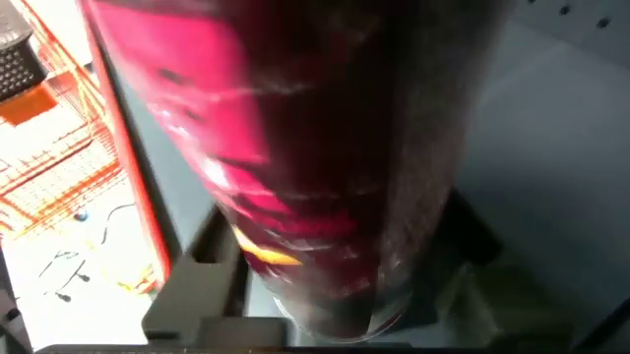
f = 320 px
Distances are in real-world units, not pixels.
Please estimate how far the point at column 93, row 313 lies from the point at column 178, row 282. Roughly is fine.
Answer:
129 cm.
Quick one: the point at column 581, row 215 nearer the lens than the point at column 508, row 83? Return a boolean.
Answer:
True
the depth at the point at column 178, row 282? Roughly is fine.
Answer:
8 cm.
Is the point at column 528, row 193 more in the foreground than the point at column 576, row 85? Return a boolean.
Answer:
True
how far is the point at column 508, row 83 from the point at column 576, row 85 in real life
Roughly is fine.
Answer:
4 cm.
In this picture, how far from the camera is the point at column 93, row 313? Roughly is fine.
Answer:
107 cm.
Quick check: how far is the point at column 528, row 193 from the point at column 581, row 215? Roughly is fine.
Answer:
3 cm.
